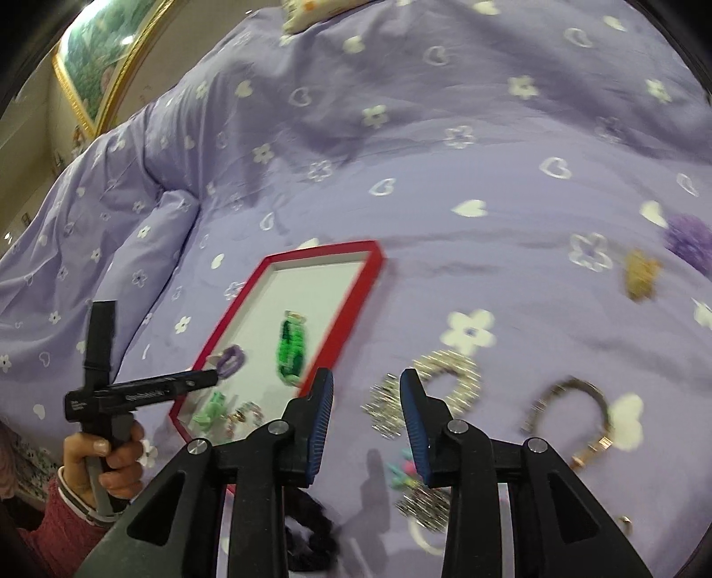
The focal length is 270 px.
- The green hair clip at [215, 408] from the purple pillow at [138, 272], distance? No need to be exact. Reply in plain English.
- Somewhere around 53 cm.
